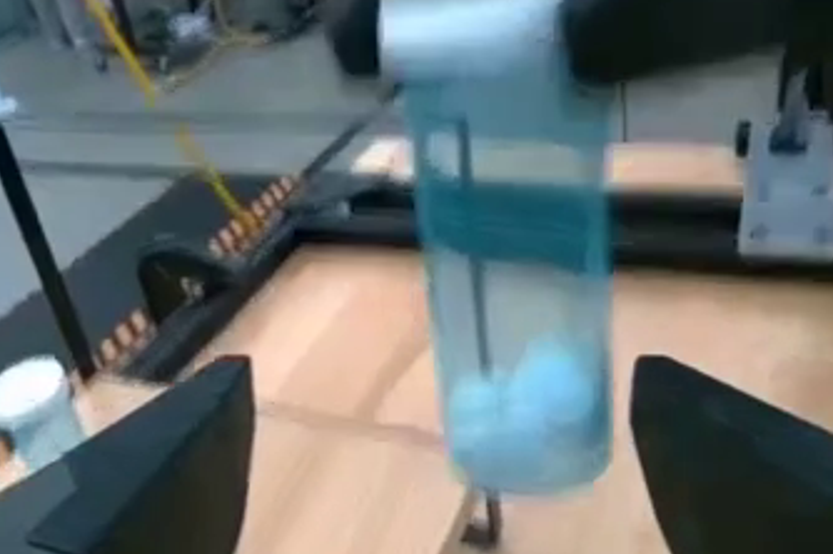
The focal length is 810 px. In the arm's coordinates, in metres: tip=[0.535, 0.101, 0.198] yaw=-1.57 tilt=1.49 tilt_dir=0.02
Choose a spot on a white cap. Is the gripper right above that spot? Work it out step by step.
White cap: pixel (31, 390)
Where the gripper would land: (435, 401)
Error right in the picture ≈ -0.139 m
Error up in the picture ≈ 0.143 m
Picture right, in the arm's axes = (cos(yaw), sin(yaw)) = (cos(-1.57), sin(-1.57)) = (0.001, -1.000)
Picture up, in the arm's axes = (-sin(yaw), cos(yaw)) = (1.000, 0.001)
Move = error right × picture right + error up × picture up = -0.139 × (0.001, -1.000) + 0.143 × (1.000, 0.001) = (0.143, 0.139) m
Goal = tip + move = (0.535, 0.101) + (0.143, 0.139) = (0.678, 0.240) m
Distance to move = √(0.143² + 0.139²) = 0.199 m
Lined up (within 0.02 m)? 0.199 ≥ 0.02, so no
